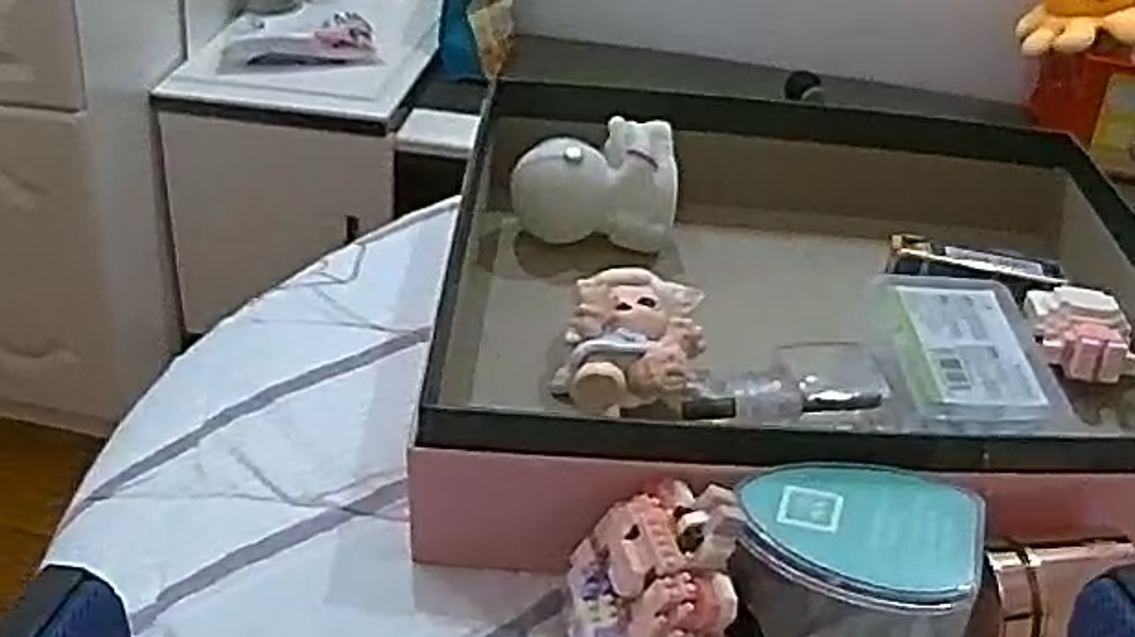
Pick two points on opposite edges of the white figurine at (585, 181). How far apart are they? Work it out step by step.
Actual size ≈ 6.8 cm
Opposite edges: (513, 175), (678, 190)
Size in pixels = √((678 − 513)² + (190 − 175)²) = 166 px
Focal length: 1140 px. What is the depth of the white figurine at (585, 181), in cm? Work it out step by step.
Distance = focal length × actual size / size in pixels = 1140 × 6.8 / 166 = 46.7 cm
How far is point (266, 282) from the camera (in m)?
1.377
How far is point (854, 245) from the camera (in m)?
0.506
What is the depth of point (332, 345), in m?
0.415
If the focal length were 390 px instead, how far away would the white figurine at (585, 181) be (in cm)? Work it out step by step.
Distance = focal length × actual size / size in pixels = 390 × 6.8 / 166 = 16.0 cm
